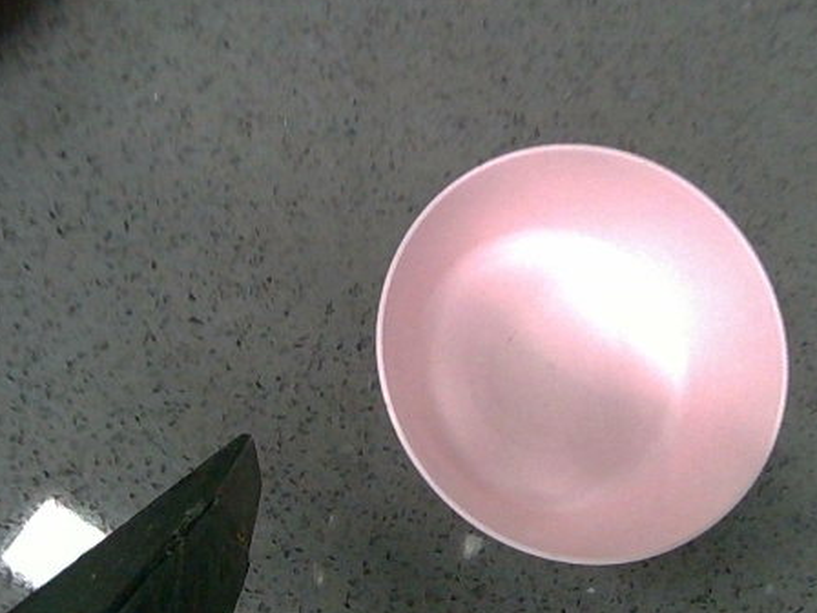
the pale-pink bowl near <580, 332> distance from fingertips: 15 cm.
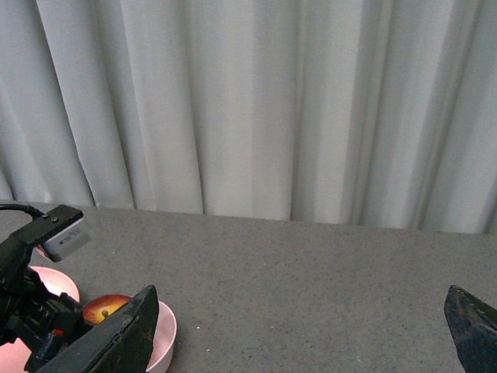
the apple near <102, 307> distance from fingertips: 39 cm.
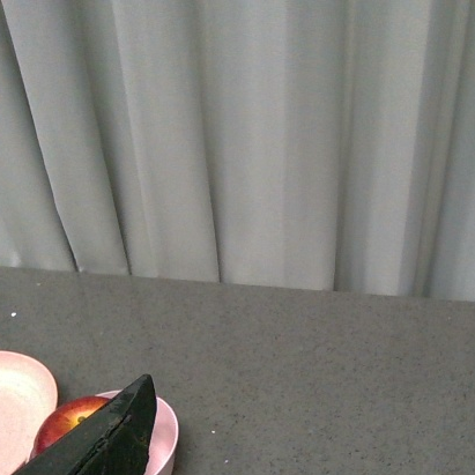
the apple near <60, 422> distance from fingertips: 34 cm.
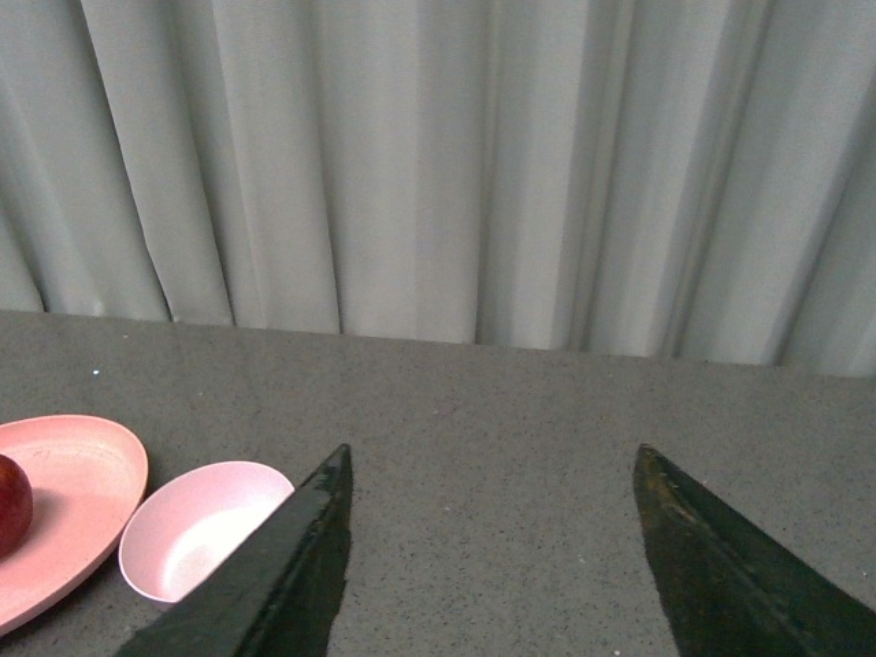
the pale-pink bowl near <201, 513> distance from fingertips: 41 cm.
